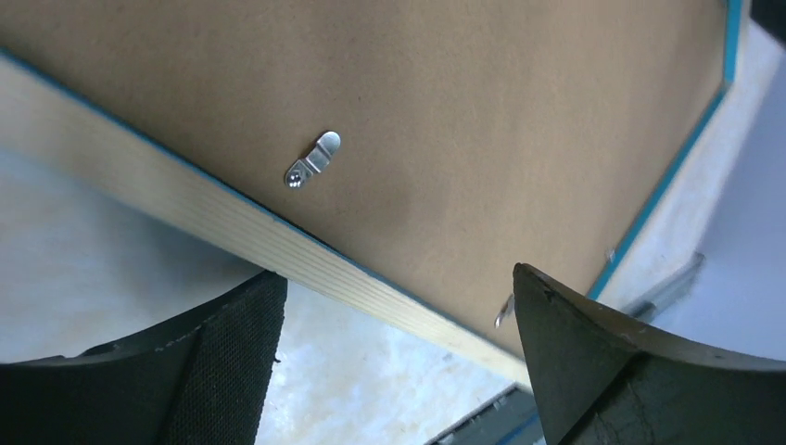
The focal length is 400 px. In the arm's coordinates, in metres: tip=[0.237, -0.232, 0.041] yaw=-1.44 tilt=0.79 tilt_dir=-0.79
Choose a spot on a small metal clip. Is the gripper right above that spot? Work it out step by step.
Small metal clip: pixel (310, 166)
Spot straight below the gripper: (359, 248)
Gap right in the image ≈ -0.020 m
Gap up in the image ≈ 0.040 m
Image right, in the arm's axes = (cos(yaw), sin(yaw)) = (cos(-1.44), sin(-1.44)) = (0.130, -0.991)
Image up, in the arm's axes = (-sin(yaw), cos(yaw)) = (0.991, 0.130)
Move = gap right × image right + gap up × image up = -0.020 × (0.130, -0.991) + 0.040 × (0.991, 0.130) = (0.037, 0.025) m
New position = tip + move = (0.237, -0.232) + (0.037, 0.025) = (0.274, -0.207) m
Distance to move = √(0.037² + 0.025²) = 0.045 m
Lined up (within 0.02 m)? 0.045 ≥ 0.02, so no
